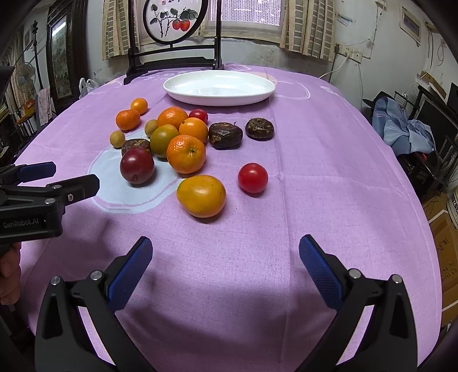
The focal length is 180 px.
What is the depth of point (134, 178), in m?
0.17
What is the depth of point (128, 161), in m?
0.16
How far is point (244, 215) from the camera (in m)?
0.16
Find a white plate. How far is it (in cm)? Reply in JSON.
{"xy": [209, 87], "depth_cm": 39.1}
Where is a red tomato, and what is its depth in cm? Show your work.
Location: (253, 177)
Edges: (238, 178), (268, 178)
Apparent span = 268 − 238 = 30 px
Physical span ≈ 2.9 cm
Depth = focal length × physical span / apparent span = 180 × 2.9 / 30 = 17.4 cm
